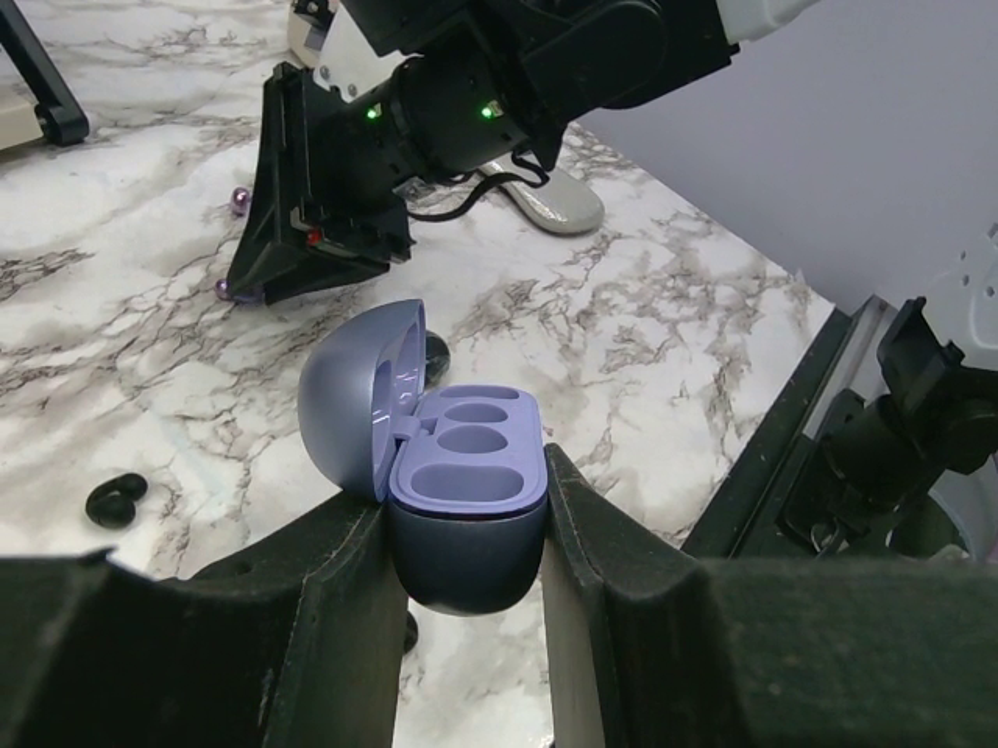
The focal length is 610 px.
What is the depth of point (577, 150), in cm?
68.6
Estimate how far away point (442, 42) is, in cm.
26.5
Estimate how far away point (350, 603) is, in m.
0.079
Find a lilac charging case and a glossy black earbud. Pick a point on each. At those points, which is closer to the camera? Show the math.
Lilac charging case: at (452, 455), depth ≈ 10.8 cm
Glossy black earbud: at (113, 499), depth ≈ 27.0 cm
Compare the depths: 10.8 < 27.0
Answer: lilac charging case
